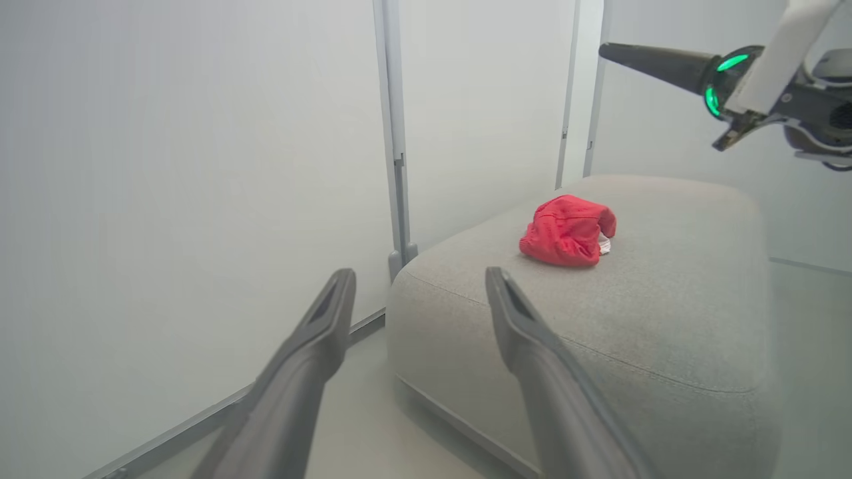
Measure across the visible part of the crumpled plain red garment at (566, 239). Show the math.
Real size ≈ 11.0 cm
Edges: (558, 266), (579, 198)
Apparent size = √((579 − 558)² + (266 − 198)²) = 71 px
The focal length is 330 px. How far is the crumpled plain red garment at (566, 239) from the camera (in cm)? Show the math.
Distance = focal length × real size / apparent size = 330 × 11.0 / 71 = 51.1 cm
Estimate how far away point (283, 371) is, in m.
0.06
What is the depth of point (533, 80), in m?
1.27
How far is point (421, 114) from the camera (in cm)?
86.0
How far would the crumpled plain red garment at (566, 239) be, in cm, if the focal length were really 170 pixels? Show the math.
Distance = focal length × real size / apparent size = 170 × 11.0 / 71 = 26.3 cm
